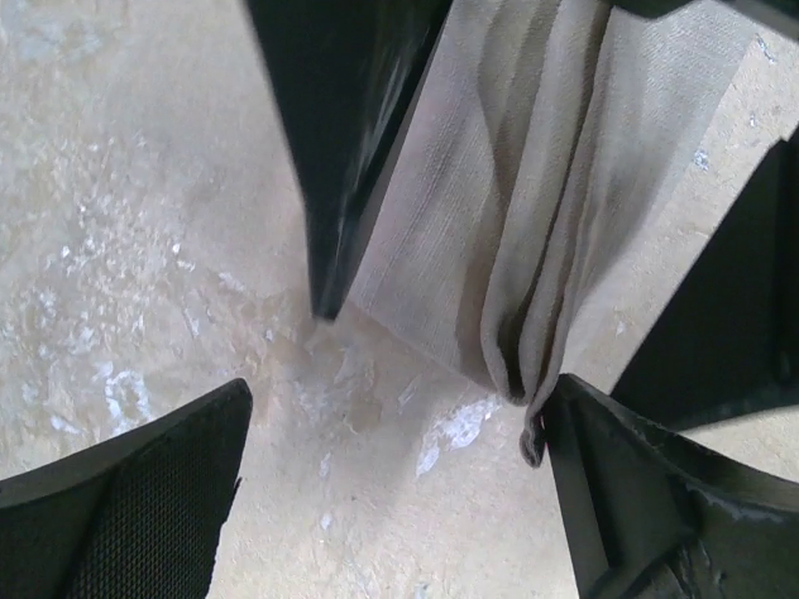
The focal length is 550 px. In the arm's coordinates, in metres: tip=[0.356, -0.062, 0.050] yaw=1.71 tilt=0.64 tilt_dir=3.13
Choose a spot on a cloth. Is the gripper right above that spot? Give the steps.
Cloth: pixel (572, 94)
Where the gripper would land: (396, 351)
Offset right in the image ≈ 0.053 m
Offset up in the image ≈ 0.083 m
Image right, in the arm's axes = (cos(yaw), sin(yaw)) = (cos(1.71), sin(1.71)) = (-0.139, 0.990)
Image up, in the arm's axes = (-sin(yaw), cos(yaw)) = (-0.990, -0.139)
Move = offset right × image right + offset up × image up = 0.053 × (-0.139, 0.990) + 0.083 × (-0.990, -0.139) = (-0.090, 0.041) m
New position = tip + move = (0.356, -0.062) + (-0.090, 0.041) = (0.266, -0.021) m
Length of the move = √((-0.090)² + 0.041²) = 0.099 m
Lined up (within 0.02 m)? 0.099 ≥ 0.02, so no
